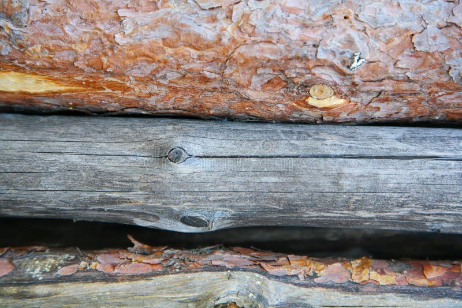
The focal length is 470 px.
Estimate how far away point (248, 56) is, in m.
0.460
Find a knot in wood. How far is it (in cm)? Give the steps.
Position in the image: (194, 221)
Edges: (179, 218), (208, 224)
Span in pixels = sqrt((208 - 179)**2 + (224 - 218)**2) = 30 px
Real span ~ 3.1 cm
Depth = focal length * real span / span in pixels = 470 * 3.1 / 30 = 48.6 cm
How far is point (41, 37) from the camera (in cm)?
46.4
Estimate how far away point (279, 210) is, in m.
0.500
